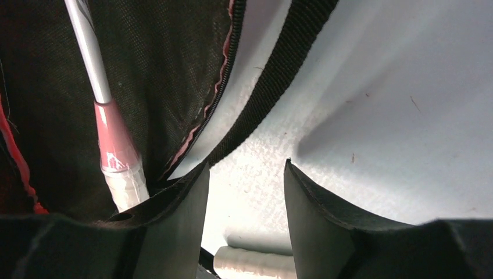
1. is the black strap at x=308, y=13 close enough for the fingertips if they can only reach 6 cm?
no
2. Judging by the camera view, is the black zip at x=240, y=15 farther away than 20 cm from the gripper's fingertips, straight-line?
no
